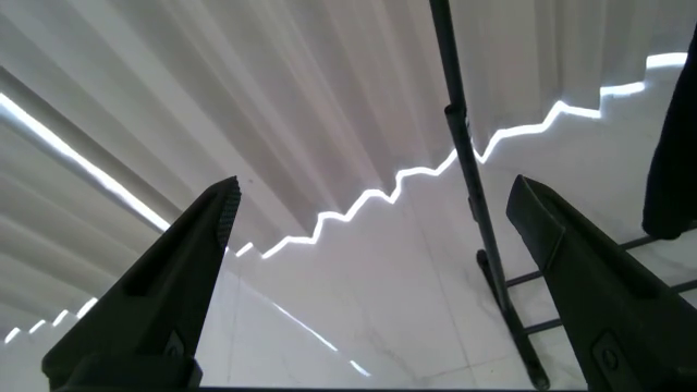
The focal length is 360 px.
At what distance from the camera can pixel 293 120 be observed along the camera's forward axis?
126.8 centimetres

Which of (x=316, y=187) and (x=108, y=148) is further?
(x=316, y=187)

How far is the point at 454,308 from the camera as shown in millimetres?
1059

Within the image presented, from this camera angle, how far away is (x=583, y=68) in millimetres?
1275

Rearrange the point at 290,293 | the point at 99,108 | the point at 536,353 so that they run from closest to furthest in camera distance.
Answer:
1. the point at 536,353
2. the point at 99,108
3. the point at 290,293

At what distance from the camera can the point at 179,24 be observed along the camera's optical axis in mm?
955

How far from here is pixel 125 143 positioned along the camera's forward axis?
117.8 cm

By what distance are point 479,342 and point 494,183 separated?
57.4 centimetres

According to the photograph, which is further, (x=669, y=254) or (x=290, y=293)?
(x=290, y=293)

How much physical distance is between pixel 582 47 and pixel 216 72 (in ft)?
4.051

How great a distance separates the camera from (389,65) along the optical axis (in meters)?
1.186

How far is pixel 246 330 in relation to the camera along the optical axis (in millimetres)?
1306

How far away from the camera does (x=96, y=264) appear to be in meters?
1.572

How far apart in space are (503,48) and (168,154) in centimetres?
122.4

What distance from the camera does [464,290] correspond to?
108.3 centimetres

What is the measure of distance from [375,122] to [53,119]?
104.5cm

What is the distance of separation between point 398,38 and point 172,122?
779 millimetres

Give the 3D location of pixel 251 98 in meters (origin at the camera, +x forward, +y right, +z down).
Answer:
(1.166, -0.308, -0.332)

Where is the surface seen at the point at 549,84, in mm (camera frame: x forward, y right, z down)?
(1336, 782, -439)

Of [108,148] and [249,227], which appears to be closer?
[108,148]

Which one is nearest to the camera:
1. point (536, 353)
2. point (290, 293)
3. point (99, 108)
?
point (536, 353)

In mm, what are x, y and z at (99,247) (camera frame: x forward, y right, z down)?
(1507, -1047, 207)

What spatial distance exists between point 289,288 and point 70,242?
935 millimetres
